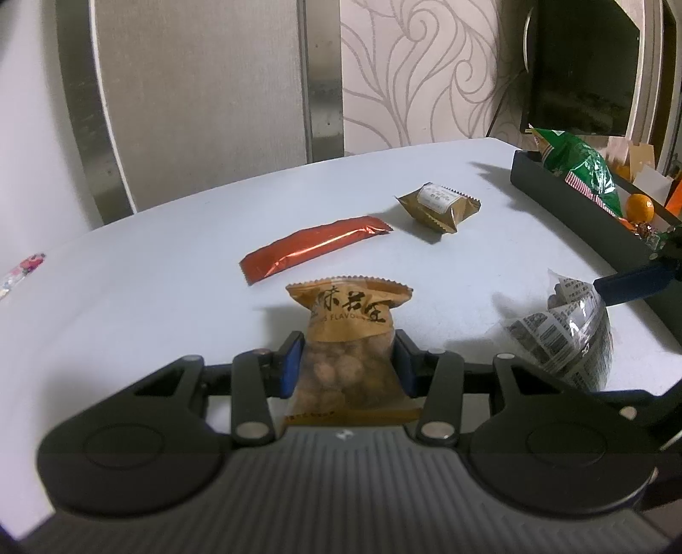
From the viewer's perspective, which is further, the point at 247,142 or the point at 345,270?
the point at 247,142

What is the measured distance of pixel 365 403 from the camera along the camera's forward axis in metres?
0.111

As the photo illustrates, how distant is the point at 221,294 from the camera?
0.663 feet

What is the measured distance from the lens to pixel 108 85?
263 mm

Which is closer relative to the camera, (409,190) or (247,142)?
(409,190)

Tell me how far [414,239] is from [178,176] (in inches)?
12.92

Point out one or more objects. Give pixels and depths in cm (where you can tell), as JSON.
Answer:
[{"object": "white table", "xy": [149, 298], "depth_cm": 19.8}, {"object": "orange-brown peanut packet", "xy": [350, 341], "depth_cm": 12.4}, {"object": "small pink floral candy", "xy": [21, 271]}, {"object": "dark screen", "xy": [580, 68], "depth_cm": 55.0}, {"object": "red bar wrapper", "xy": [311, 247], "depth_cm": 22.5}, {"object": "gold wrapped snack", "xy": [439, 207], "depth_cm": 24.2}]

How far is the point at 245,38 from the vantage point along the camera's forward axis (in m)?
0.314

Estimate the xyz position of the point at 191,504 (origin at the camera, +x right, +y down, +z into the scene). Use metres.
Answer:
(-0.026, 0.040, 0.036)

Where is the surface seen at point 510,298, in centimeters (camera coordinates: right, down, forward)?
(11.1, 2.4, 19.3)

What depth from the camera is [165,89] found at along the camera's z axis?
1.006ft

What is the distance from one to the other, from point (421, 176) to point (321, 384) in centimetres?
29.0

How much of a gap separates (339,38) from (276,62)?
0.093 m

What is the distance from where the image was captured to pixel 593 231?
0.755 ft

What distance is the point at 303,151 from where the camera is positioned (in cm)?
44.6

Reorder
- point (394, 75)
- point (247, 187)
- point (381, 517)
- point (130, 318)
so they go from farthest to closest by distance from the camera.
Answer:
point (394, 75), point (247, 187), point (130, 318), point (381, 517)

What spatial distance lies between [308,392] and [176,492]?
8.2 centimetres

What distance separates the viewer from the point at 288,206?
0.296 meters
